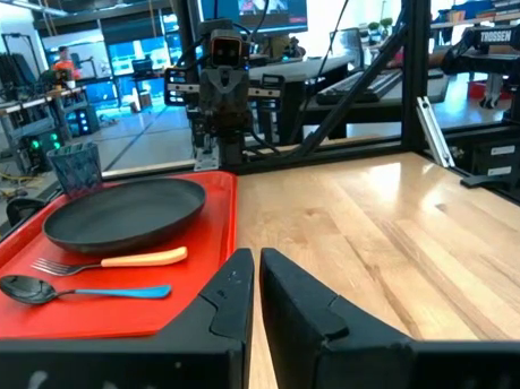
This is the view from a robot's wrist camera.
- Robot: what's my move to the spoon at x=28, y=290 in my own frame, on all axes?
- To get to the spoon: 23 centimeters to the left, 18 centimeters down and 26 centimeters forward.
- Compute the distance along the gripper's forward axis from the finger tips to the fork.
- 32 centimeters from the fingertips.
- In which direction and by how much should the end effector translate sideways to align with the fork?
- Around 7 centimeters to the left.
